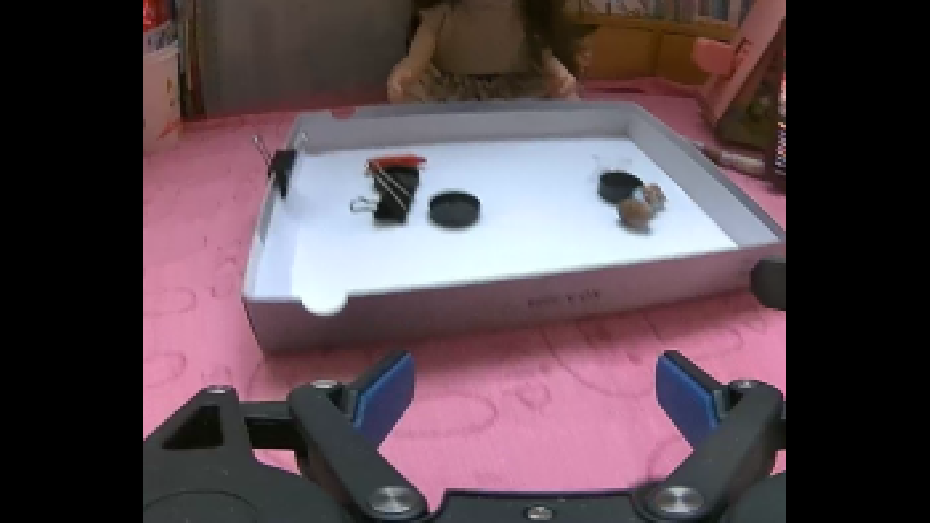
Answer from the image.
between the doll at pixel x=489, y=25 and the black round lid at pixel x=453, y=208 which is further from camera The doll
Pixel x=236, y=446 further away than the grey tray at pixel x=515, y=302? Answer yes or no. No
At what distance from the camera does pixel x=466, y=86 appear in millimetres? 465 mm
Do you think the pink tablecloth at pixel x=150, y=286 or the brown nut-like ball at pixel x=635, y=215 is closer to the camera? The pink tablecloth
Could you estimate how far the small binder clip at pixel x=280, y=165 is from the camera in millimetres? 301 mm
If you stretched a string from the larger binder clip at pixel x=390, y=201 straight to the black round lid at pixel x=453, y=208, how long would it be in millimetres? 42 mm
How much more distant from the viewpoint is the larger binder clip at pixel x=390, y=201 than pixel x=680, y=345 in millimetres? 76 mm
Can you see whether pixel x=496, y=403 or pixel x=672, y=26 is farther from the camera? Pixel x=672, y=26
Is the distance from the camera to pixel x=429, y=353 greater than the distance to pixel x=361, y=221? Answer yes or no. No
